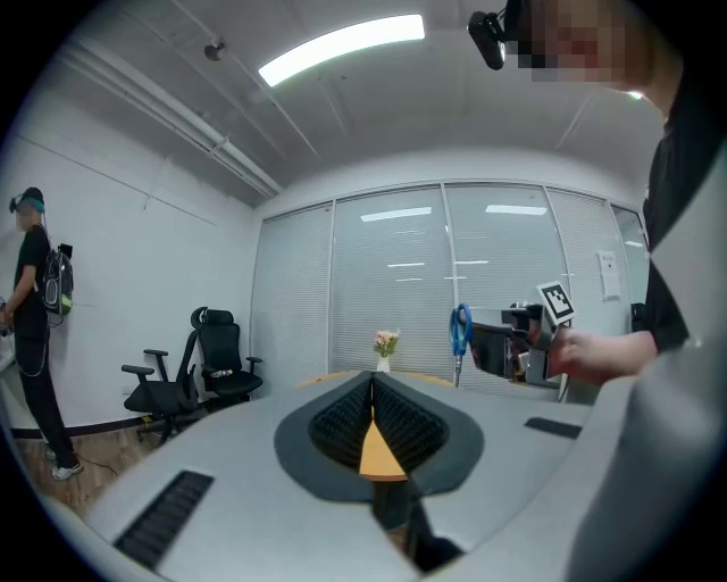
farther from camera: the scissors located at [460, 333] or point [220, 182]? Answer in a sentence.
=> Of the scissors located at [460, 333] and point [220, 182], the camera is farther from point [220, 182].
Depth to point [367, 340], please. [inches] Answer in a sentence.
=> Point [367, 340] sits 55.6 in from the camera.
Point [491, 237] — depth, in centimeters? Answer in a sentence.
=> Seen from the camera, point [491, 237] lies at a depth of 121.0 cm.
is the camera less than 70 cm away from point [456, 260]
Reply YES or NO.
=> NO
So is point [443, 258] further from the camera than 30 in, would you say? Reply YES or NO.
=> YES
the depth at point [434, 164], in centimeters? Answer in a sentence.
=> In this image, the depth of point [434, 164] is roughly 143.6 cm.
